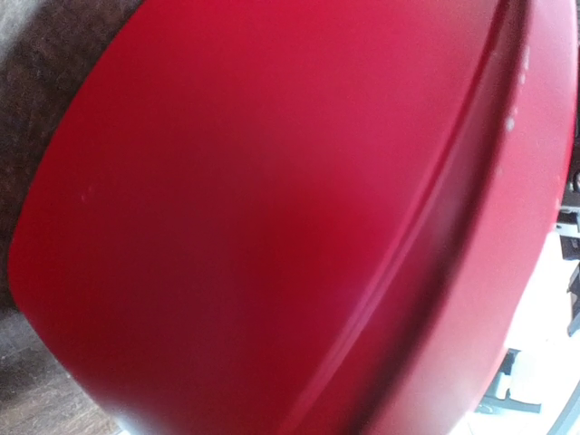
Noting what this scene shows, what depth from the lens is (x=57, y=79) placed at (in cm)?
3.1

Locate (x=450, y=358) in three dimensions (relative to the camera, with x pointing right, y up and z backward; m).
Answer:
(0.019, -0.016, -0.032)

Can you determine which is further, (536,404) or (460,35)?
(536,404)

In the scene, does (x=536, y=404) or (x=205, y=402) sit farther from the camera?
(x=536, y=404)

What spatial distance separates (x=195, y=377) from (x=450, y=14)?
0.190 feet

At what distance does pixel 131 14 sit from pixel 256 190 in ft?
0.12

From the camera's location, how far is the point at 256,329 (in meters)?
0.03

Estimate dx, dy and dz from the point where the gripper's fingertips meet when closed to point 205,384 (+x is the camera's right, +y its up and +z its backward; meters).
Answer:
(-0.013, 0.033, 0.060)

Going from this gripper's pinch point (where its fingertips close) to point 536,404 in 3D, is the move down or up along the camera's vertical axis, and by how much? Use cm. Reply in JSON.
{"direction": "down", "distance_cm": 16.4}

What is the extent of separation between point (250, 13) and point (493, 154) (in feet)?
0.12

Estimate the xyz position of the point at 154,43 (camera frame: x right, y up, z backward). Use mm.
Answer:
(-21, 26, -35)

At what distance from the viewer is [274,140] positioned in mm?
32

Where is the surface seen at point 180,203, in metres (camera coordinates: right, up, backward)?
(-0.014, 0.003, -0.034)

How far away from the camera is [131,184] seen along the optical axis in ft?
0.11

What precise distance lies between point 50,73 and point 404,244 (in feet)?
0.17

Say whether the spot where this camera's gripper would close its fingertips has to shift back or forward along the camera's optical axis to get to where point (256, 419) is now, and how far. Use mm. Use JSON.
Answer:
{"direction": "back", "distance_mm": 60}

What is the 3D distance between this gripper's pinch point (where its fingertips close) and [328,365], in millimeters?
72

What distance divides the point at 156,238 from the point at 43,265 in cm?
2.3

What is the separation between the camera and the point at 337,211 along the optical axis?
0.03 meters

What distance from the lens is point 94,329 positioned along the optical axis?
3.5 cm

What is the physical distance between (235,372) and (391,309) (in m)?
0.02

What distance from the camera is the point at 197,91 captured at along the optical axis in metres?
0.03

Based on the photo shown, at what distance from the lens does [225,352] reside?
0.03m

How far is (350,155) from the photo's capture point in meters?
0.03
